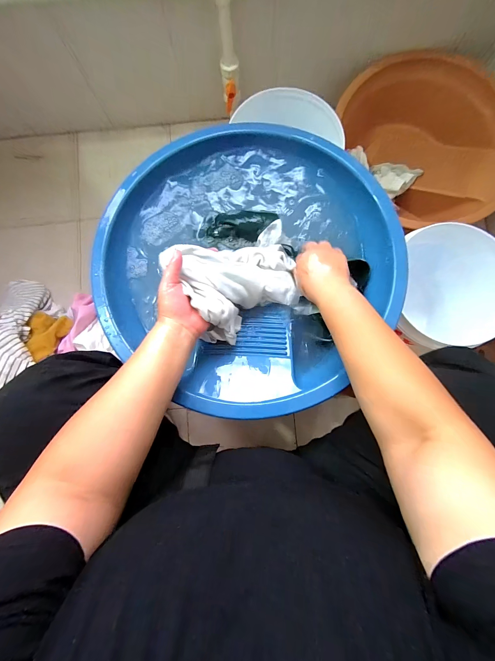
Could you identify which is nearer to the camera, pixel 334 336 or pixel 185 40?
pixel 334 336

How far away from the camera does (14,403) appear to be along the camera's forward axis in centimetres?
29.8

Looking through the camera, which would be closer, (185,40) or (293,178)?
(293,178)

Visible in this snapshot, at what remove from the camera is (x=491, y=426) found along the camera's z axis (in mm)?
311

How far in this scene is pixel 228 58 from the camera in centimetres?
64.3

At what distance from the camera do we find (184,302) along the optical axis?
0.347 m

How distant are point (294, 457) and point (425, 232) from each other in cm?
65.8

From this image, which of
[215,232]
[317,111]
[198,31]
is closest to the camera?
[215,232]

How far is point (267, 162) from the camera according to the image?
479 mm

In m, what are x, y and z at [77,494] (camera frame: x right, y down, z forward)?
(-0.155, 0.150, 0.238)

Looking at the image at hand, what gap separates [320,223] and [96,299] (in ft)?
1.309

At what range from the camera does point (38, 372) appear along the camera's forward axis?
319mm

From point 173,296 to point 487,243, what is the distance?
0.662 m

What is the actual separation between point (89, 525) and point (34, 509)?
0.046m

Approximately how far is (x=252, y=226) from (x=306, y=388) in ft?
0.945

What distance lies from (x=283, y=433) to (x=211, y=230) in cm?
57.2

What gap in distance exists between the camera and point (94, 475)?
252 millimetres

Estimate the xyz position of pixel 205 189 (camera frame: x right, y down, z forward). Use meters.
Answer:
(-0.076, -0.257, 0.477)

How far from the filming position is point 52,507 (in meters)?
0.224

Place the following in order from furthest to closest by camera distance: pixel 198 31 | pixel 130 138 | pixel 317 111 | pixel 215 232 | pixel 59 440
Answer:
pixel 130 138 > pixel 198 31 > pixel 317 111 > pixel 215 232 > pixel 59 440

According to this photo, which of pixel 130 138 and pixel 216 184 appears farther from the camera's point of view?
pixel 130 138

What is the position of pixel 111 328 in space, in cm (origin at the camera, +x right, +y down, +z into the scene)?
(-20.9, -0.3, 40.1)

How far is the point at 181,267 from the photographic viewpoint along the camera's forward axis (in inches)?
13.80
